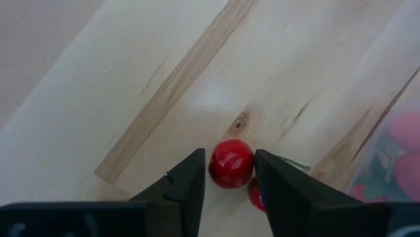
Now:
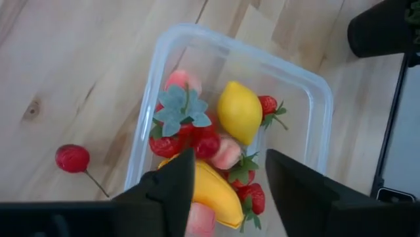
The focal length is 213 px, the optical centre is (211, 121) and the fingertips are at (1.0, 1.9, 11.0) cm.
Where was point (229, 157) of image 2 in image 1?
out of view
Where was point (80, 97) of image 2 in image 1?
[289, 117]
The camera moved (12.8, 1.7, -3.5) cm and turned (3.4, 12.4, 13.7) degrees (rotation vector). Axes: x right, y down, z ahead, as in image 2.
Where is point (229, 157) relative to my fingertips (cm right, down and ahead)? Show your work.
In image 1: out of view, so can't triangulate
Depth ≈ 19.5 cm
Right of the camera = (x - centre x) × depth / focal length = (229 - 211) × 19.5 / 213 = 1.6 cm
Down from the camera = (y - centre y) × depth / focal length = (157 - 121) × 19.5 / 213 = 3.3 cm
Offset = (right, down, depth) - fingertips = (1.6, 3.3, 19.5) - (1.0, 1.9, 11.0) = (0.6, 1.4, 8.5) cm
Between the fingers? no
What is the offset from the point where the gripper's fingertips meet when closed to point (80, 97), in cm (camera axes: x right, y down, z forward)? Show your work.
In image 1: (289, 117)
Lens distortion: small
With the camera's turn undone = (289, 117) rotated by (-3.4, -12.4, -13.7) degrees = (239, 117)
Parallax in x = 239 - 80 = 159 px
Pixels from centre = 239 - 211 = 28 px
Depth = (focal length × move right - pixels from centre × move ahead) / parallax = (213 × 12.8 - 28 × (-3.5)) / 159 = (2726.4 - (-98)) / 159 = 2824.4 / 159 = 17.8 cm
Right of the camera ≈ -11.1 cm
Down from the camera ≈ -2.0 cm
Offset = (right, down, depth) - fingertips = (-11.1, -2.0, 17.8) - (1.0, 1.9, 11.0) = (-12.1, -3.9, 6.8) cm
Between the fingers? no
